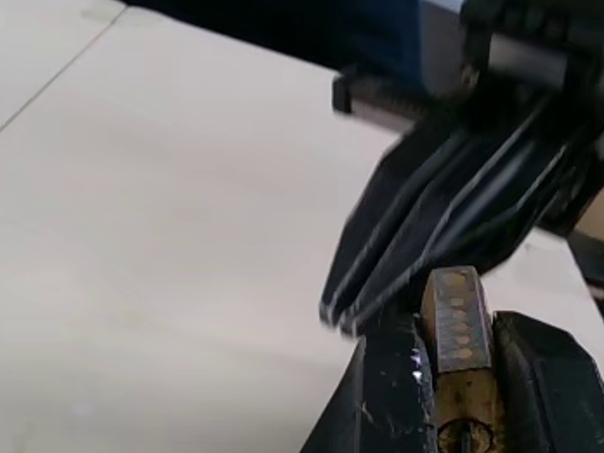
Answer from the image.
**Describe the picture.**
Black gripper fingers hold a small, worn, brass-coloured block over a pale surface, with a blurry black mechanical device behind it.

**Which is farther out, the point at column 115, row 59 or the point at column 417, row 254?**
The point at column 115, row 59

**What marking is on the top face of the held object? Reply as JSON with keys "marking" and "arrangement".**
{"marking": "yellowish spots", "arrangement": "in a row"}

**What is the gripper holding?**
It is holding a small, blocky, brass-coloured metal object that looks like a padlock.

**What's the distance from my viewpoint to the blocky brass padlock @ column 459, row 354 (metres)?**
0.086 m

